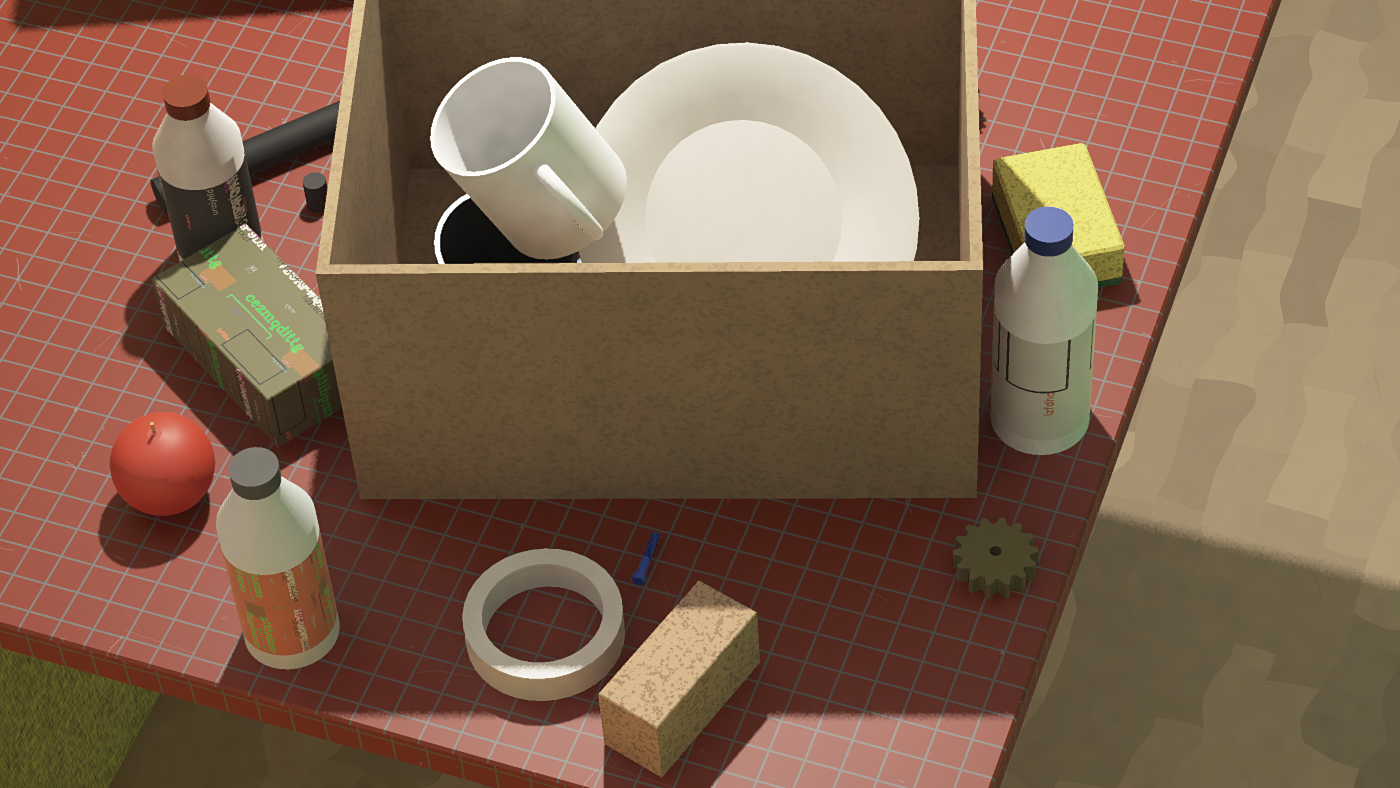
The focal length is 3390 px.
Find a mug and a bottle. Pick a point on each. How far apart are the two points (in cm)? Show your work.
Mug: pixel (547, 176), depth ≈ 205.3 cm
Bottle: pixel (276, 564), depth ≈ 204.2 cm
Difference in the image plane ≈ 28.5 cm
Depth difference = 205.3 - 204.2 = 1.1 cm
Straight-line distance = sqrt(difference in the image plane^2 + depth difference^2) = sqrt(28.5^2 + 1.1^2) = 28.5 cm
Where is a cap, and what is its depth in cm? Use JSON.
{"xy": [315, 191], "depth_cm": 235.7}
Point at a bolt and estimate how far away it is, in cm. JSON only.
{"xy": [646, 560], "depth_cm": 215.6}
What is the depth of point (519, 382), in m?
2.111
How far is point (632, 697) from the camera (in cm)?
203.2
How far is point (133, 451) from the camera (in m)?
2.166
